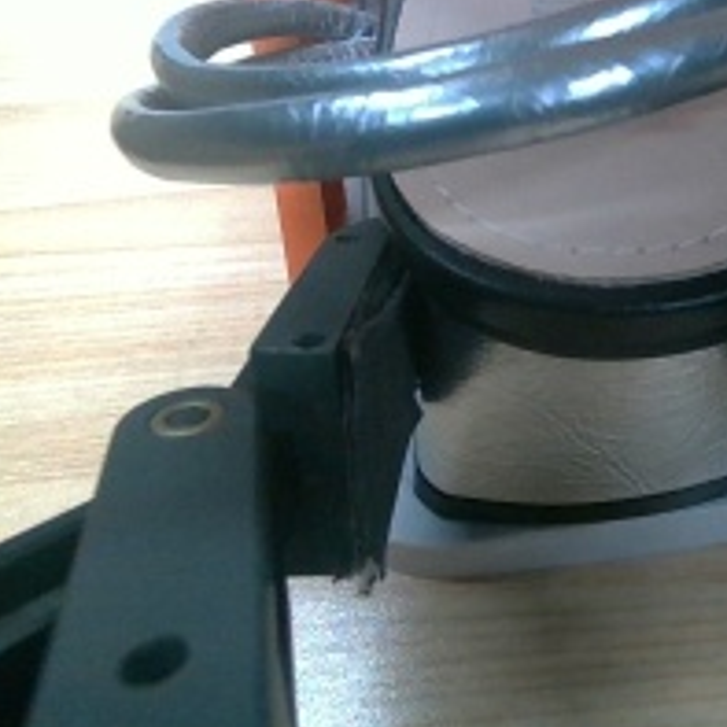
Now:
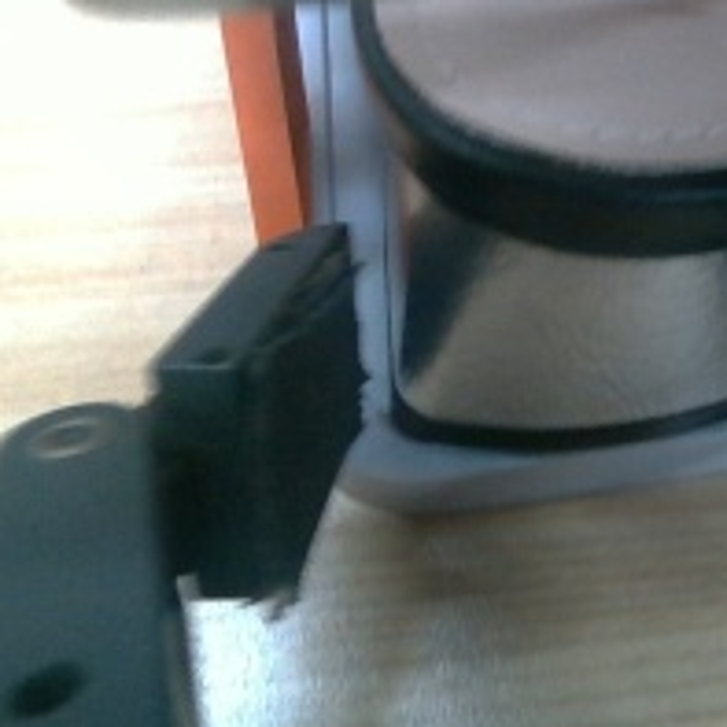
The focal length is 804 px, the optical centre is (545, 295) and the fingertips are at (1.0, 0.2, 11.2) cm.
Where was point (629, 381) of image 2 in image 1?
[630, 462]
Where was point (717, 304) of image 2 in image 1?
[707, 393]
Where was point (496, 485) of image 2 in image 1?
[517, 554]
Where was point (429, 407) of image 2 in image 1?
[449, 485]
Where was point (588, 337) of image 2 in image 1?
[586, 425]
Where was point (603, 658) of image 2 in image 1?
[617, 724]
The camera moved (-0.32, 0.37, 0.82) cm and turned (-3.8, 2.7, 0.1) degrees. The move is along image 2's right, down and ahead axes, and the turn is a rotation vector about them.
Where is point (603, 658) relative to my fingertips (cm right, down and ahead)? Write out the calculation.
Match in image 1: (617, 724)
Lens distortion: small
With the camera's turn undone = (617, 724) rotated by (3.8, -2.7, -0.1) degrees = (578, 656)
Disparity in x = 578 − 603 = -25 px
Pixels from centre = 578 − 545 = 33 px
Depth = (focal length × move right − pixels from centre × move ahead) / disparity = (804 × (-0.32) − 33 × 0.82) / (-25) = (-257.28 − 27.06) / (-25) = -284.34 / (-25) = 11.4 cm
Right of the camera = (x − centre x) × depth / focal length = (603 − 545) × 11.4 / 804 = 0.8 cm
Down from the camera = (y − centre y) × depth / focal length = (658 − 295) × 11.4 / 804 = 5.1 cm
Offset = (right, down, depth) − fingertips = (0.8, 5.1, 11.4) − (1.0, 0.2, 11.2) = (-0.2, 4.9, 0.2) cm
Between the fingers? no
